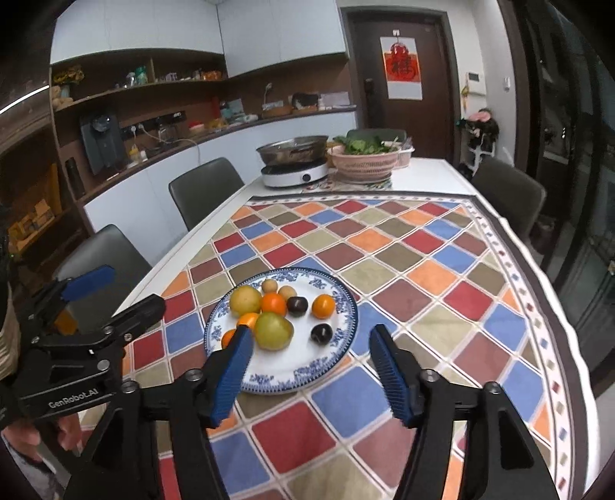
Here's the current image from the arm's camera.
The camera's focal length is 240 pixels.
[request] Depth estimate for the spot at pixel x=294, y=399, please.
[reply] Roughly 233 millimeters.
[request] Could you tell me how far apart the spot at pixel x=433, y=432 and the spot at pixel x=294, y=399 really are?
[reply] Roughly 215 millimeters.
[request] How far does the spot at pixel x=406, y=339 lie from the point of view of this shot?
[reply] Roughly 273 millimeters.
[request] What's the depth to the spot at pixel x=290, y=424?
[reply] Roughly 209 millimeters.
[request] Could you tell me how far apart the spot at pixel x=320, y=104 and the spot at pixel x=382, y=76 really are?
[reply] Roughly 690 millimeters.
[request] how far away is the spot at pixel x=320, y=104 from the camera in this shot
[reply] Roughly 1701 millimeters.
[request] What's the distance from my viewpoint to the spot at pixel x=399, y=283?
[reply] Roughly 352 millimeters.
